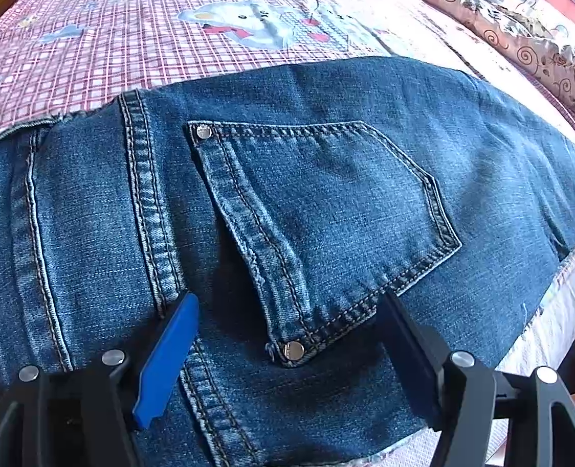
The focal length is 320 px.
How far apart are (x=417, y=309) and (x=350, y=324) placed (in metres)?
0.034

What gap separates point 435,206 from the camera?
0.175 meters

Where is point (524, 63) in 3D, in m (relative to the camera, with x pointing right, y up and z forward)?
(0.612, 0.426, 0.547)

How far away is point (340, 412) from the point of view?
10.4 centimetres

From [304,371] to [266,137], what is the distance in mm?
117

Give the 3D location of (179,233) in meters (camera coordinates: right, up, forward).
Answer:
(-0.044, 0.000, 0.124)

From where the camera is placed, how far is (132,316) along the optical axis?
0.101 meters

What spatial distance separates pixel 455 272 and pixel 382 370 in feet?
0.232

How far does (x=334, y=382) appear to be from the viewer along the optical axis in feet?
0.363

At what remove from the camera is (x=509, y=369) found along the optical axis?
158 mm

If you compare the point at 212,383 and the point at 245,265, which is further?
the point at 245,265

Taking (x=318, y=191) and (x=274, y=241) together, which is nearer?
(x=274, y=241)

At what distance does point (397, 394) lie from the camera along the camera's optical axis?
4.35 inches

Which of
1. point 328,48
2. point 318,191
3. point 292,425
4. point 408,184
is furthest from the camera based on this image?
point 328,48

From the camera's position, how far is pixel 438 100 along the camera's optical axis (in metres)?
0.226

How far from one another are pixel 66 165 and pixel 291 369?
13.0 cm

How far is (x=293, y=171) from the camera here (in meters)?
0.157

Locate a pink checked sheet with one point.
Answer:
(194, 3)
